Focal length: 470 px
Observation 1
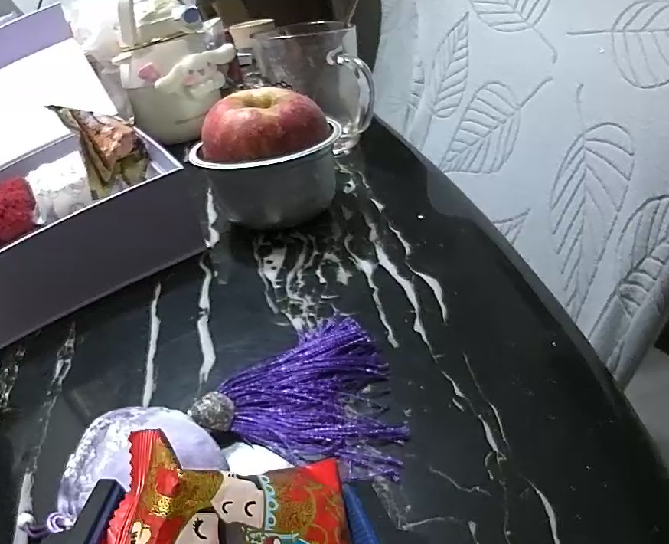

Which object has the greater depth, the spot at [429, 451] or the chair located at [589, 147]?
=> The chair located at [589, 147]
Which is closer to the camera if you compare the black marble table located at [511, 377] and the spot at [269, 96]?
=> The black marble table located at [511, 377]
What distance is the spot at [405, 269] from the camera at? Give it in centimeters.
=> ~26.0cm
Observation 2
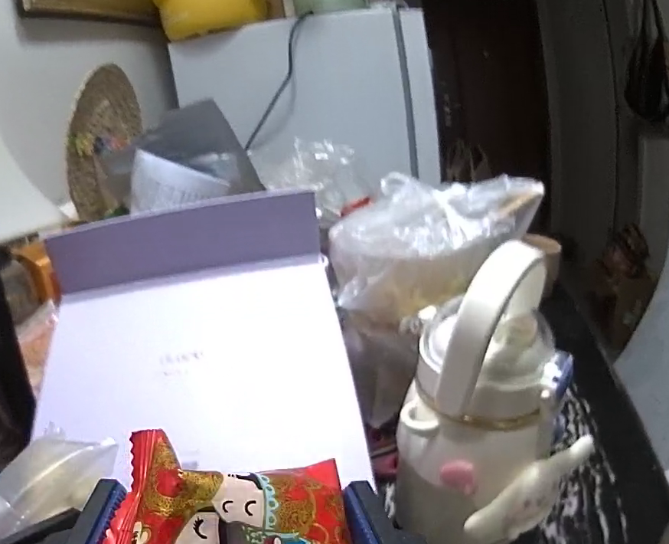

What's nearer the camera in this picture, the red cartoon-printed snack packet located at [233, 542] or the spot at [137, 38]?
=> The red cartoon-printed snack packet located at [233, 542]
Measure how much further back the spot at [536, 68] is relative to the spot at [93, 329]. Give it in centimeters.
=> ~283.3cm
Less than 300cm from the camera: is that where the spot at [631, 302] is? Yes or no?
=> Yes
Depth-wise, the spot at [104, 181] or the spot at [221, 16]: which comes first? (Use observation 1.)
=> The spot at [104, 181]
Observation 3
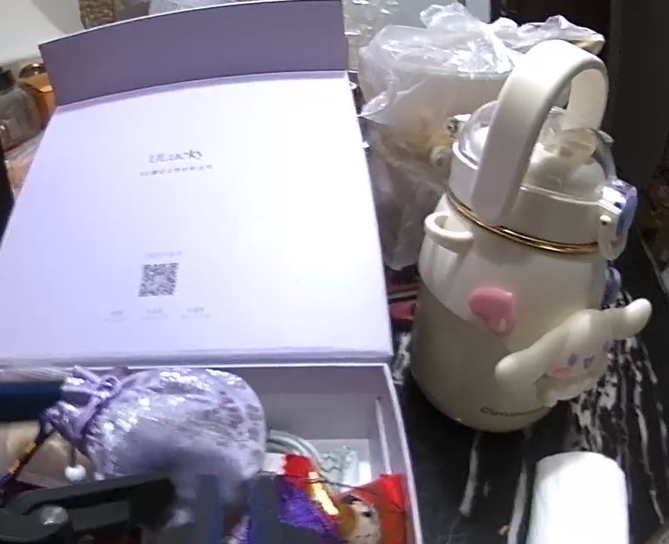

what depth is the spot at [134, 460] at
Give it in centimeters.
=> ~13.3cm
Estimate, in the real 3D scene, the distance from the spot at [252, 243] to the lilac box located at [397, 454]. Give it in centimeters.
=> ~12.5cm
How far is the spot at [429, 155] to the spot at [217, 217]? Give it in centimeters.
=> ~15.6cm
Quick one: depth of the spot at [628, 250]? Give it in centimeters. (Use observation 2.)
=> ~201.9cm
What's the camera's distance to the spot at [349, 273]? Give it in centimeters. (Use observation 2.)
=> ~35.7cm
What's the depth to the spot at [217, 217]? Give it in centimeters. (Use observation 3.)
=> ~24.7cm
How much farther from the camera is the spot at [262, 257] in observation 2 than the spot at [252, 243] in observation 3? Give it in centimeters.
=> 13.9cm
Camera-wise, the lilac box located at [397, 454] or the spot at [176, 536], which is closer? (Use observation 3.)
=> The spot at [176, 536]
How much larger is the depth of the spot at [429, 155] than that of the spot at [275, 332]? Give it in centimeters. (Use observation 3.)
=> ~10.4cm
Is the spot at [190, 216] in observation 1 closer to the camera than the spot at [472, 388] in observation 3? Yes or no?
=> No
